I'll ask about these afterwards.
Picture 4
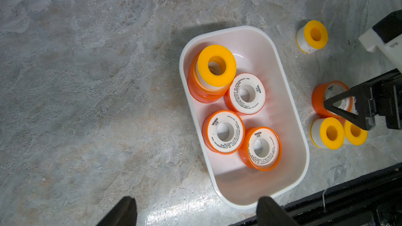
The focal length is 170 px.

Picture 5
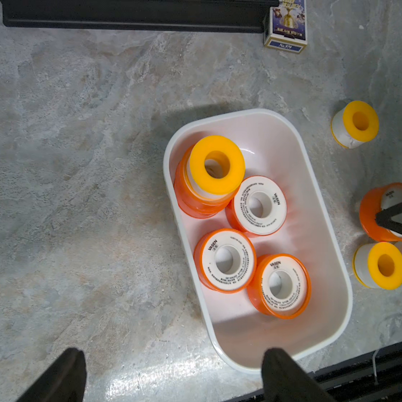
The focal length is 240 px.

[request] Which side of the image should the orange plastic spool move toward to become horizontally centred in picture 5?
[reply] left
